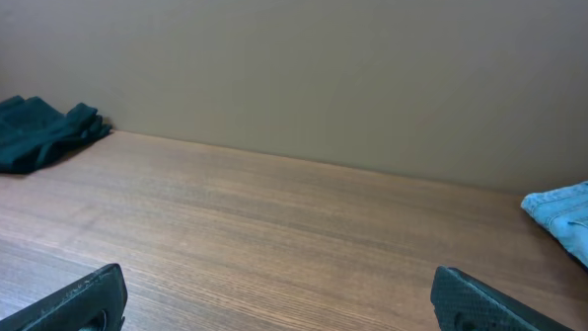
### Not the pixel distance, the real one: how far is the spot at pixel (44, 290) from the spot at pixel (69, 210) in cm?
15.7cm

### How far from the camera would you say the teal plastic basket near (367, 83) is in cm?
I don't see any teal plastic basket in this image.

### How far does the beige wall near (299, 66) sit from the spot at pixel (451, 142) in cm?
29.8cm

### Please tell me the depth of the spot at pixel (440, 23) as seen from the camera. Report lengths in cm.
48.8cm

